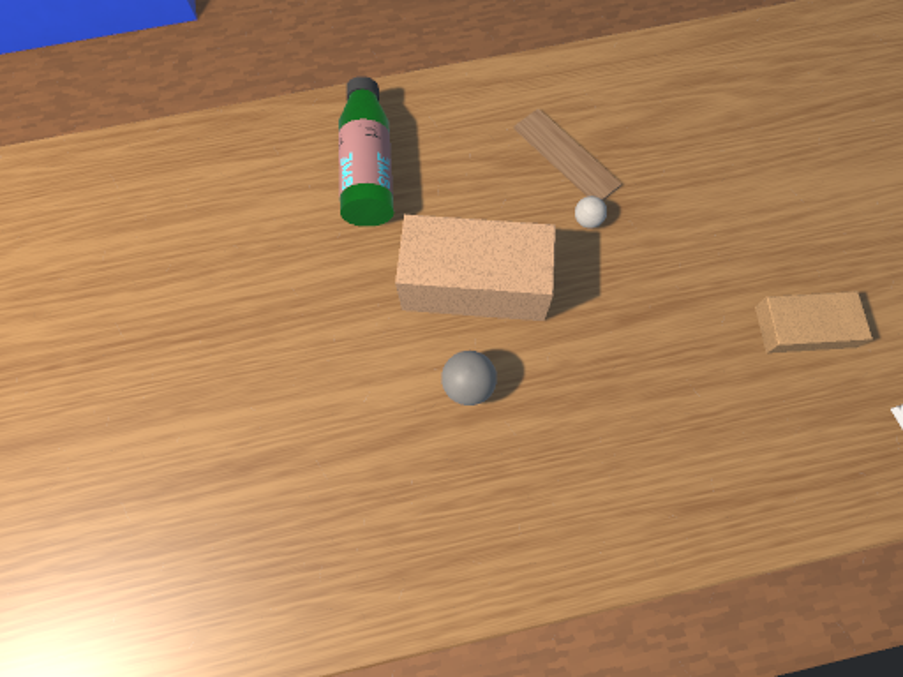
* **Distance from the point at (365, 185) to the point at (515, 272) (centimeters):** 14.8 cm
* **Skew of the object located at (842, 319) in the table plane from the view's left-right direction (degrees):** 3 deg
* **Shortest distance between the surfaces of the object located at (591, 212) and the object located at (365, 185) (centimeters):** 15.7 cm
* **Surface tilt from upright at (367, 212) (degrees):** 0 deg
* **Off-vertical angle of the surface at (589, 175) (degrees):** 90 deg
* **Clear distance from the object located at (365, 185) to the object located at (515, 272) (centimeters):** 2.6 cm
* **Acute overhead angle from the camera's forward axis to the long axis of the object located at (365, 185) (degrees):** 2 deg
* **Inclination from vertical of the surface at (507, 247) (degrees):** 90 deg
